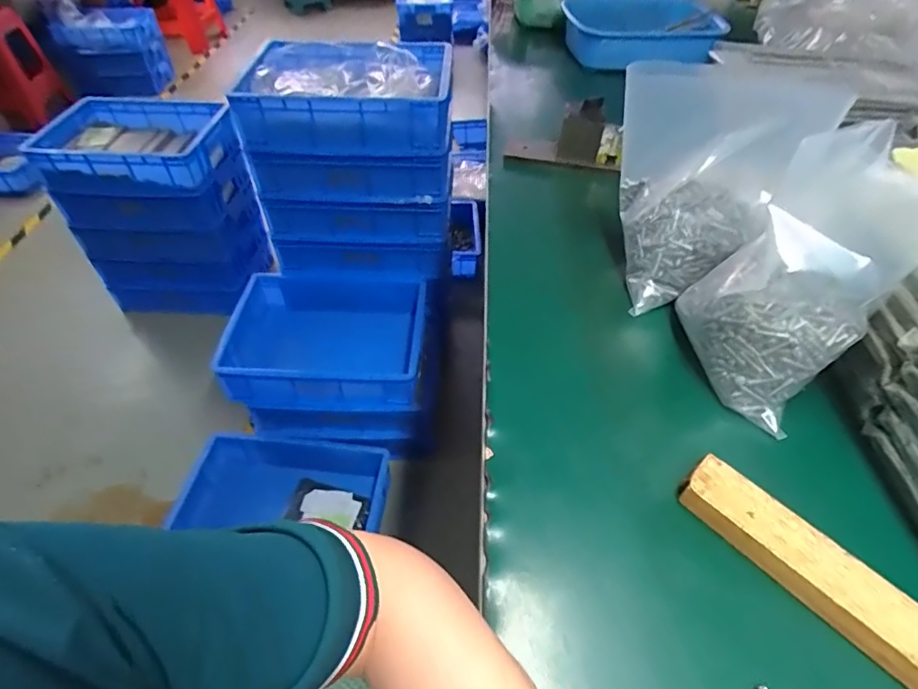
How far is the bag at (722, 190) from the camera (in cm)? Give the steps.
Opposite edges: (639, 62), (639, 315)
Real size ≈ 25.1 cm
Apparent size = 315 - 62 = 253 px
Focal length ≈ 530 px
Depth = focal length * real size / apparent size = 530 * 25.1 / 253 = 52.6 cm
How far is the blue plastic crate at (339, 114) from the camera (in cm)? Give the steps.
Opposite edges: (226, 97), (450, 101)
Real size ≈ 45.0 cm
Apparent size = sqrt((450 - 226)^2 + (101 - 97)^2) = 224 px
Depth = focal length * real size / apparent size = 530 * 45.0 / 224 = 106.5 cm
